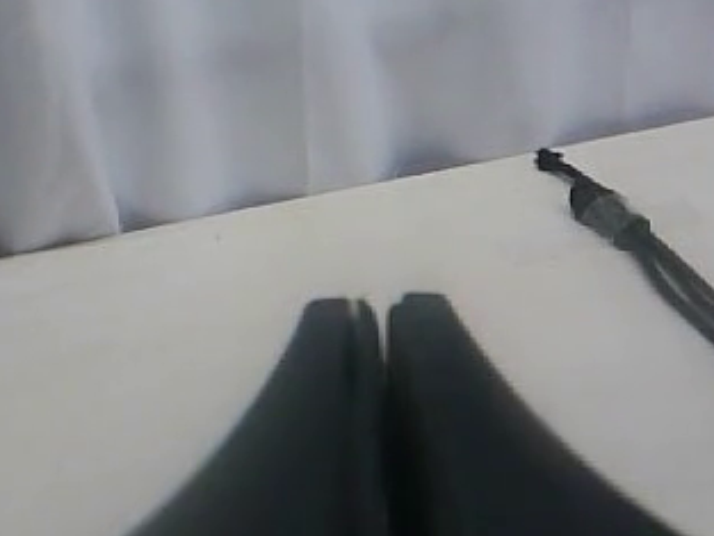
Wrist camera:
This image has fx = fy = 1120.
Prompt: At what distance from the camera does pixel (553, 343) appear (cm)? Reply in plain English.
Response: From the viewpoint of this photo, pixel (553, 343) is 63.7 centimeters away.

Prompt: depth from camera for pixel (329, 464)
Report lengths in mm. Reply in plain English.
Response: Pixel (329, 464) appears at a camera distance of 84 millimeters.

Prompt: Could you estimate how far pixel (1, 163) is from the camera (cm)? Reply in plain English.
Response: The depth of pixel (1, 163) is 70.6 centimeters.

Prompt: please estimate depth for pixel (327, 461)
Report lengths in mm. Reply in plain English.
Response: Pixel (327, 461) has a depth from the camera of 84 millimeters.

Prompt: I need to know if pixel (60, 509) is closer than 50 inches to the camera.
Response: Yes.

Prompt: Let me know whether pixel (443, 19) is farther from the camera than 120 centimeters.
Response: No.

